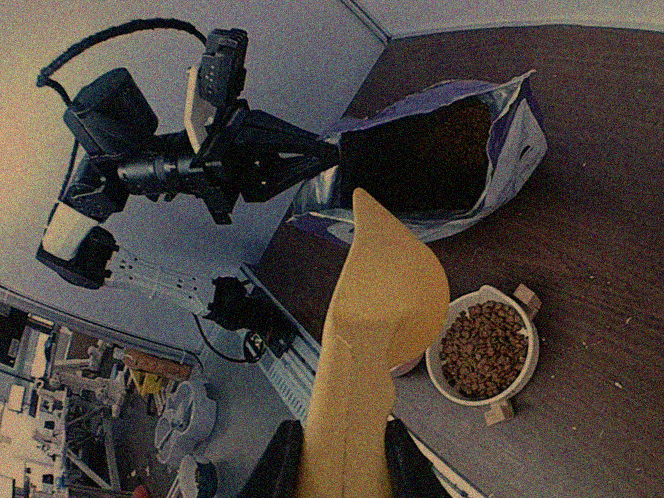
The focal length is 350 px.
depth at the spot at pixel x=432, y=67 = 0.66 m.
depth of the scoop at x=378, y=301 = 0.12 m.
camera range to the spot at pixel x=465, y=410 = 0.37 m.
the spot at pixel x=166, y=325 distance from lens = 0.80 m.
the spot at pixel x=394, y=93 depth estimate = 0.71 m.
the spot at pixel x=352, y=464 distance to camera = 0.07 m.
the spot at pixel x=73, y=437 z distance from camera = 2.79 m.
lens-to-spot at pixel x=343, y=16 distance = 0.79 m.
